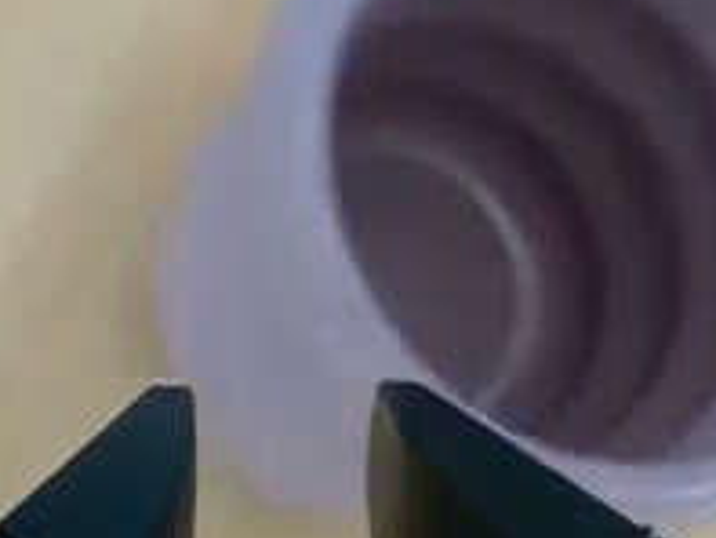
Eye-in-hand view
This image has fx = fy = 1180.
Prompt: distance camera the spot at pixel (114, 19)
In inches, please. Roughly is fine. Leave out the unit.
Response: 9

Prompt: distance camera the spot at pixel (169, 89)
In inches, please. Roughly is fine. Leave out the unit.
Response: 10

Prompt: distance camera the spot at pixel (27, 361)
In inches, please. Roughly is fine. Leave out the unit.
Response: 9

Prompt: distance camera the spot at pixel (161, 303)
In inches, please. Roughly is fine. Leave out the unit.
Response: 9

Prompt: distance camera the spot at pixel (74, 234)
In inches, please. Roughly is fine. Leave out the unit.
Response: 9

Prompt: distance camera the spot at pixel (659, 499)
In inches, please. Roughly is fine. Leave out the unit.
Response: 6

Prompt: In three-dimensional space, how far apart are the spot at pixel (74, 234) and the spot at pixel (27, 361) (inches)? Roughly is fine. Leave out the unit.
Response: 1

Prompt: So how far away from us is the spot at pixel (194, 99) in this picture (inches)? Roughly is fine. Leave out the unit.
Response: 10

